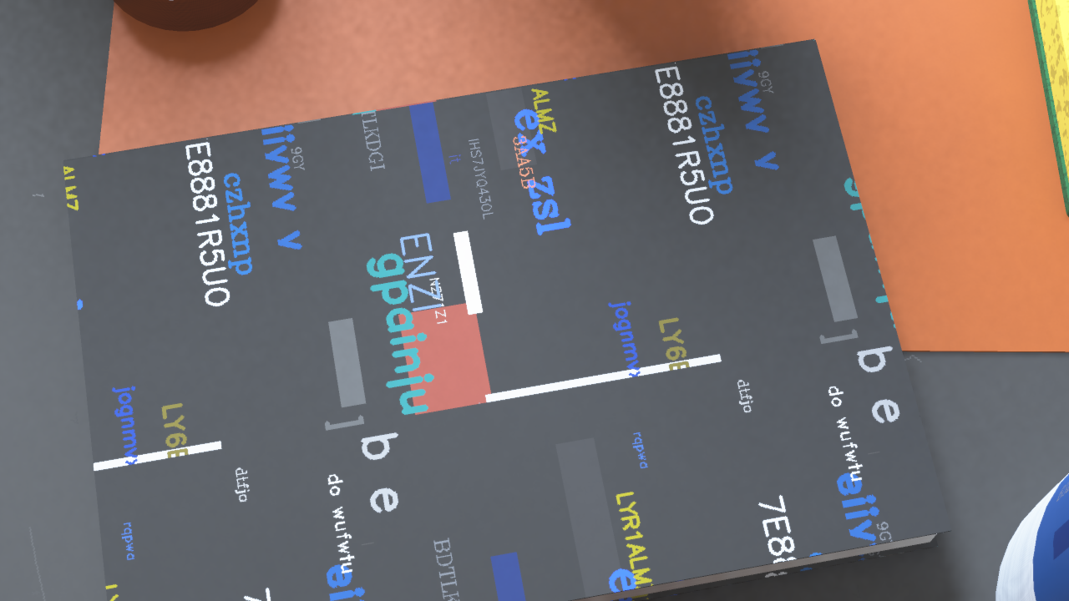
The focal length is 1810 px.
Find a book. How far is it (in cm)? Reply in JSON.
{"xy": [499, 347], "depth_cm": 51.7}
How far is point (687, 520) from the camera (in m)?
0.498
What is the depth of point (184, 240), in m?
0.528
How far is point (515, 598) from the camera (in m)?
0.490
